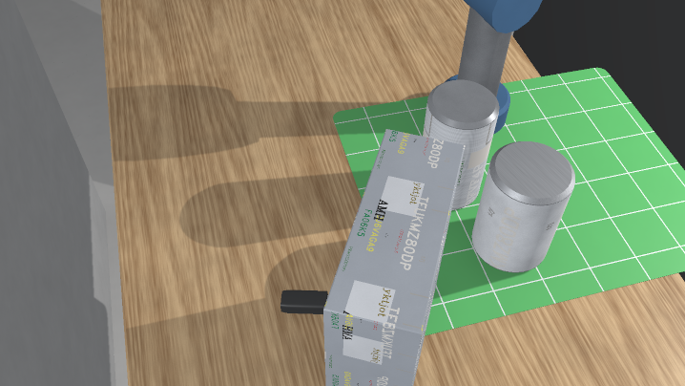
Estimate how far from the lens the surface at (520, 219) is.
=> 56.3 cm.
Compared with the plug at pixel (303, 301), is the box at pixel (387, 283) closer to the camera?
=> Yes.
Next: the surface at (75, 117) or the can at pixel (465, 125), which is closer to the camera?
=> The can at pixel (465, 125).
